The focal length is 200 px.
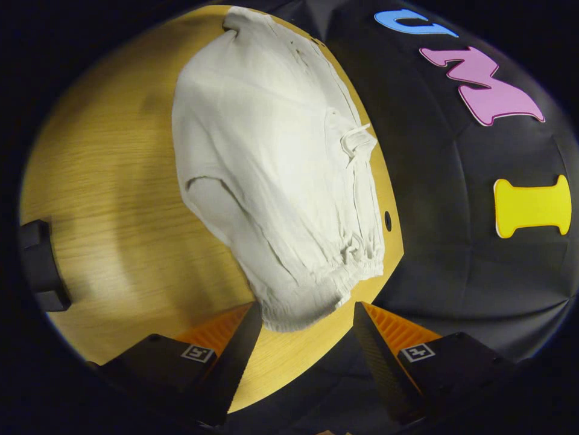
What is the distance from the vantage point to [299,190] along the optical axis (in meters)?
0.183

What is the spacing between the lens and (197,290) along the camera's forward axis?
0.114 metres

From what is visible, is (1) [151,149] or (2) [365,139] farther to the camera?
(2) [365,139]

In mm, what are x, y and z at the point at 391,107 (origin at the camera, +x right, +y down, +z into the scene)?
(320, -408, 462)

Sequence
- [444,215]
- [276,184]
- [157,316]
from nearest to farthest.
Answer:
[157,316]
[276,184]
[444,215]

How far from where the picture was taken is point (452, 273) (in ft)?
1.336

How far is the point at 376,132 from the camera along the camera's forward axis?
1.766 feet

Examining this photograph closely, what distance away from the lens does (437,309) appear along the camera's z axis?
0.430 metres

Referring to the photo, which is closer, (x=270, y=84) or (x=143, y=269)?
(x=143, y=269)

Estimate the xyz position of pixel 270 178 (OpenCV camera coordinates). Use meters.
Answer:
(-0.016, -0.036, 0.154)

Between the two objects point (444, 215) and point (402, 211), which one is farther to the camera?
point (402, 211)

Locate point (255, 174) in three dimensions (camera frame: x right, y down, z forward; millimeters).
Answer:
(-26, -37, 143)

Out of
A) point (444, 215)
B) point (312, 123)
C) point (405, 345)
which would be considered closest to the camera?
point (405, 345)

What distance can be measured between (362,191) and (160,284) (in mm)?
298

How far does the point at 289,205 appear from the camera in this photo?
168mm

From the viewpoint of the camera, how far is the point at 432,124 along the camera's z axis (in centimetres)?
37.5

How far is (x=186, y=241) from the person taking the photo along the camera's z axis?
117 millimetres

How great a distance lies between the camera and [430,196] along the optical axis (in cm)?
44.9

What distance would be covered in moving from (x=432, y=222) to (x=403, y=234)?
0.375ft

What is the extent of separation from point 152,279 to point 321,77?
0.456m

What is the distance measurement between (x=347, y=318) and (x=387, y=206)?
0.339 metres

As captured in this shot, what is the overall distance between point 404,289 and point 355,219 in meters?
0.513

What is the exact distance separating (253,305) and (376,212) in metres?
0.279
